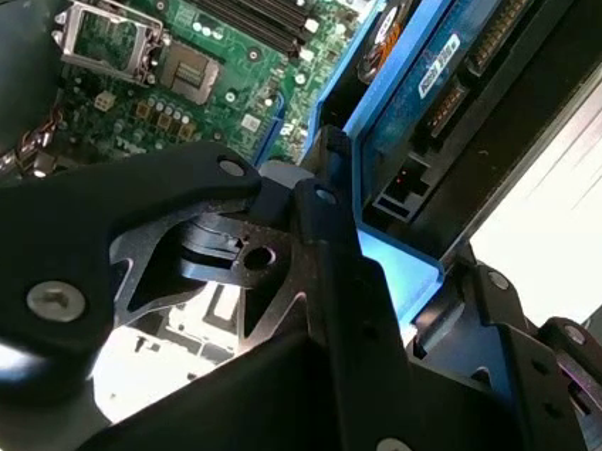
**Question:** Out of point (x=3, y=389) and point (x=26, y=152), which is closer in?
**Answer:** point (x=3, y=389)

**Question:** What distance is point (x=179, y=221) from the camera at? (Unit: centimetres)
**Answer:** 9.8

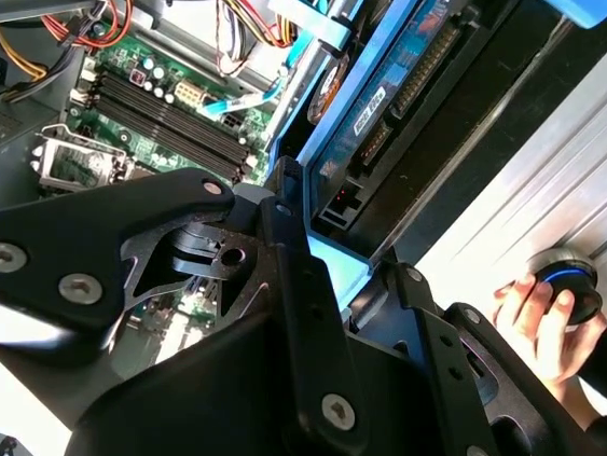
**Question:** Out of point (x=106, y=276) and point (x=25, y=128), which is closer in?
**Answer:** point (x=106, y=276)

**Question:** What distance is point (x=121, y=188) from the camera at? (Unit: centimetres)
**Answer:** 9.2

